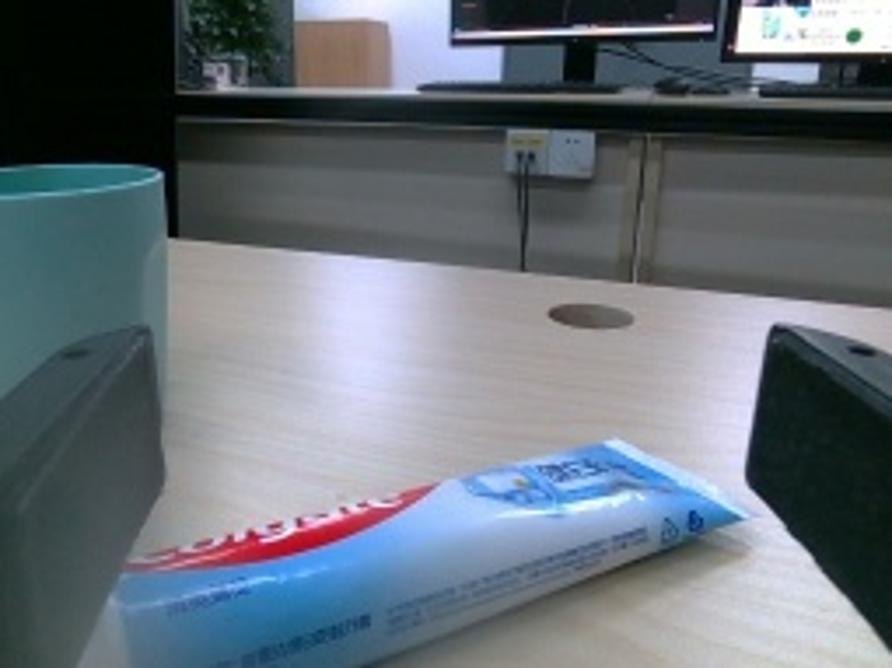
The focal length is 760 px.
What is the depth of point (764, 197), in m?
1.34
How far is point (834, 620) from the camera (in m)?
0.20
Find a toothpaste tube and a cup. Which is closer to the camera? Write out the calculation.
Toothpaste tube: pixel (274, 606), depth ≈ 16.1 cm
Cup: pixel (40, 239), depth ≈ 23.7 cm
Depths: 16.1 < 23.7
Closer: toothpaste tube
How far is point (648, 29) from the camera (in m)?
1.62
